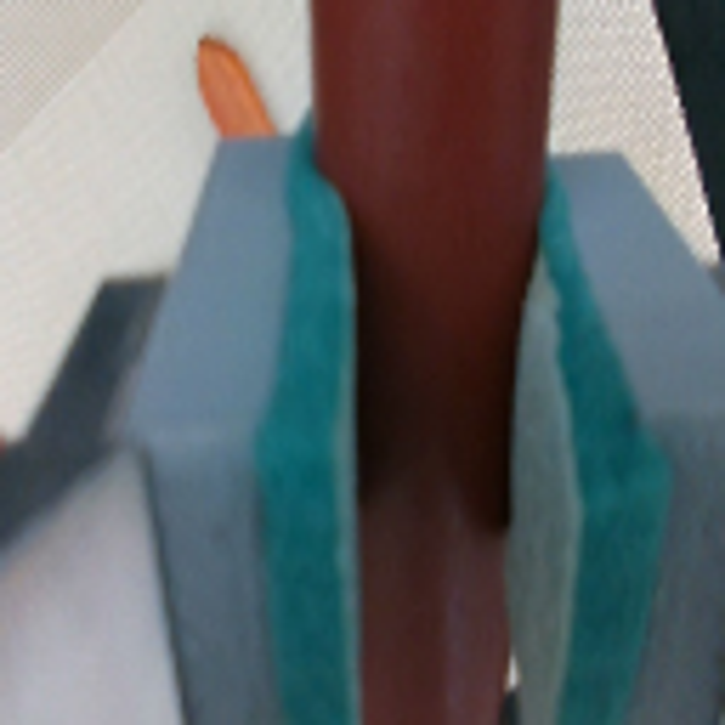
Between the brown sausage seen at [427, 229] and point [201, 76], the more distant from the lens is point [201, 76].
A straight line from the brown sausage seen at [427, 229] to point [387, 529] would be 28 millimetres long.
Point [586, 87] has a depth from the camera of 267 millimetres.
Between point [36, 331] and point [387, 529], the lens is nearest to point [387, 529].
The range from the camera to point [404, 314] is 74 millimetres.
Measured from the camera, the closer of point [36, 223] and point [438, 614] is point [438, 614].
